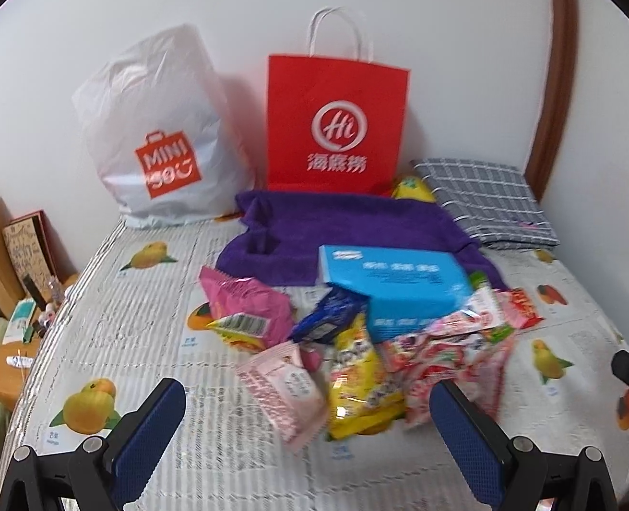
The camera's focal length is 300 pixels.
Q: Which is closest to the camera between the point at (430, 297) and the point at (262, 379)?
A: point at (262, 379)
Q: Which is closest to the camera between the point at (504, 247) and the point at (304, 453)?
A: point at (304, 453)
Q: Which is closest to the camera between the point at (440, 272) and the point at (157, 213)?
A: point at (440, 272)
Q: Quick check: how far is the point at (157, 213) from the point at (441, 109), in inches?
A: 24
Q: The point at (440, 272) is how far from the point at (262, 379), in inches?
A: 8
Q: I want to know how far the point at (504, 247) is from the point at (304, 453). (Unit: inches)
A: 20
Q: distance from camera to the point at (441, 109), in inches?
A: 22
